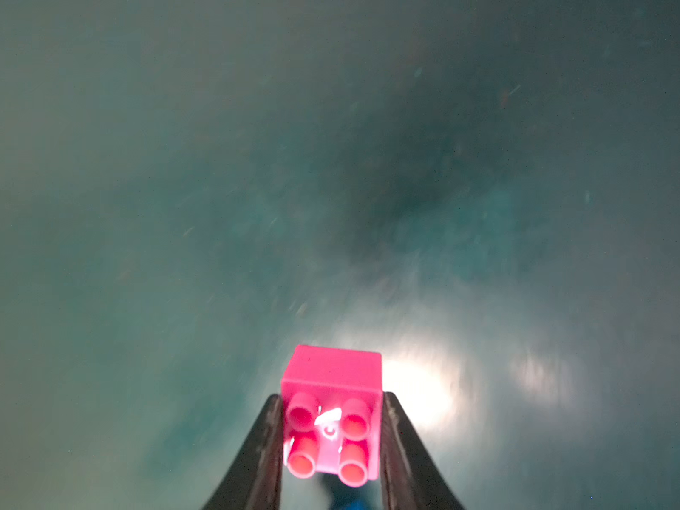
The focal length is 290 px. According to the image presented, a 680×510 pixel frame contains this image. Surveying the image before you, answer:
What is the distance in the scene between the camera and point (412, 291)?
0.16m

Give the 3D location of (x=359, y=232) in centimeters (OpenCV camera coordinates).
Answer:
(1.0, -1.1, 15.5)

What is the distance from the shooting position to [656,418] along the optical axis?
0.483 ft

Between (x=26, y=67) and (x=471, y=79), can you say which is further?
(x=26, y=67)

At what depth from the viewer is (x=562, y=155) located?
131mm

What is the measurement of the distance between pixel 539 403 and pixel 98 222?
291mm

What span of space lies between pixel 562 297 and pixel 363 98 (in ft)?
0.42

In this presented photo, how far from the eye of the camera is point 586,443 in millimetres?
156

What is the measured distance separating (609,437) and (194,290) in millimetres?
241

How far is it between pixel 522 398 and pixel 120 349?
27.0cm

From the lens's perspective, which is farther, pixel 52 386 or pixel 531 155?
pixel 52 386

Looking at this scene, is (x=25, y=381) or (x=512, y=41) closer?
(x=512, y=41)

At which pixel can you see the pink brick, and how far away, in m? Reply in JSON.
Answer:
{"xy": [328, 376], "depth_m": 0.088}

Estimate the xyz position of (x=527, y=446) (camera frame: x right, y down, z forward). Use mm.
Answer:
(100, 96, 163)

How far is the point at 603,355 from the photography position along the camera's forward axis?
0.14 metres

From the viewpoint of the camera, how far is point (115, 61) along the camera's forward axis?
0.16m

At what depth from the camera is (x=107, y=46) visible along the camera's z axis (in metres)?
0.16

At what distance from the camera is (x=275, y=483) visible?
85mm
